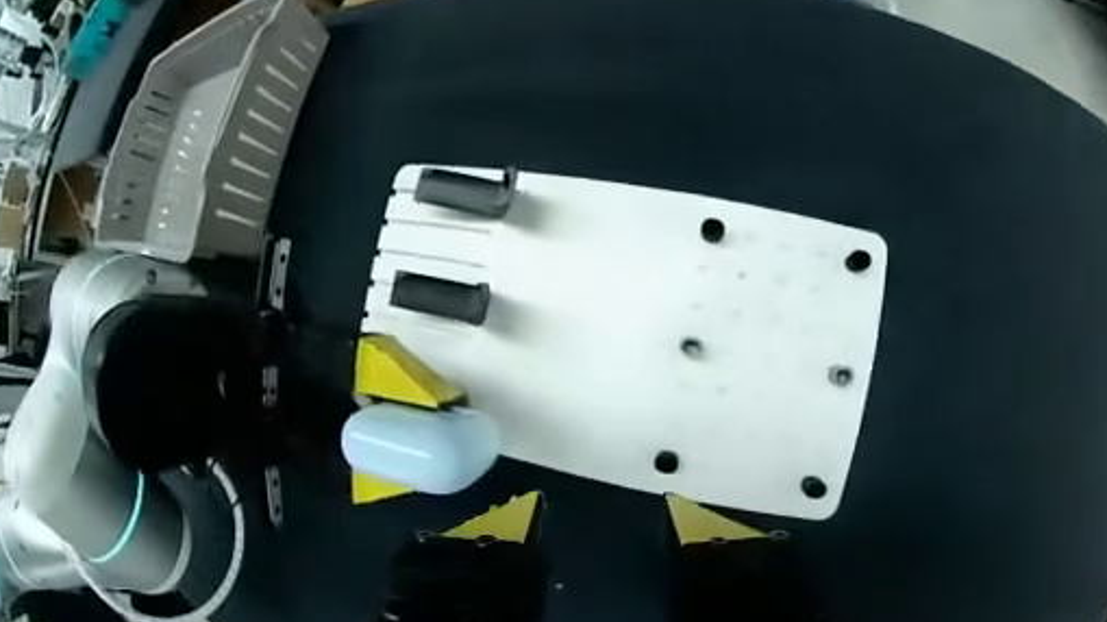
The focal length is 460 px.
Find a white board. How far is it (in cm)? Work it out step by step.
Pixel: (601, 268)
Endpoints: (590, 478), (648, 190)
Apparent size = √((648 - 590)² + (478 - 190)²) = 294 px
True size ≈ 15.7 cm
Depth = focal length × true size / apparent size = 460 × 15.7 / 294 = 24.6 cm
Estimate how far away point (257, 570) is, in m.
0.290
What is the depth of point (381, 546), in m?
0.265
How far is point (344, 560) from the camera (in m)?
0.271
